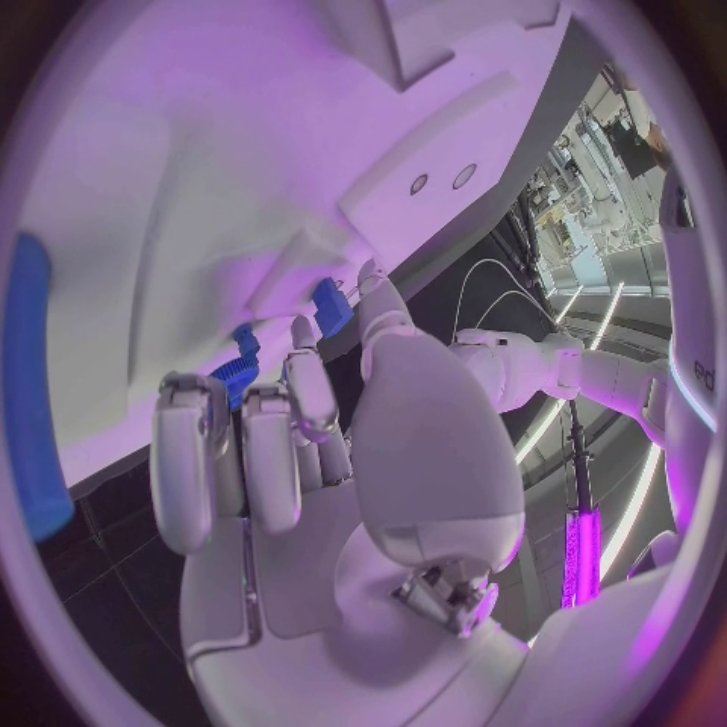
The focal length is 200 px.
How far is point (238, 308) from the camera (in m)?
0.102
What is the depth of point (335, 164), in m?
0.067
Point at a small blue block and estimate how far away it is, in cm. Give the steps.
Location: (333, 311)
Edge pixels: (315, 315), (344, 298)
Size in pixels = √((344 − 315)² + (315 − 298)²) = 34 px
Real size ≈ 2.1 cm
Distance = focal length × real size / size in pixels = 200 × 2.1 / 34 = 12.4 cm
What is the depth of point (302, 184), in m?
0.066
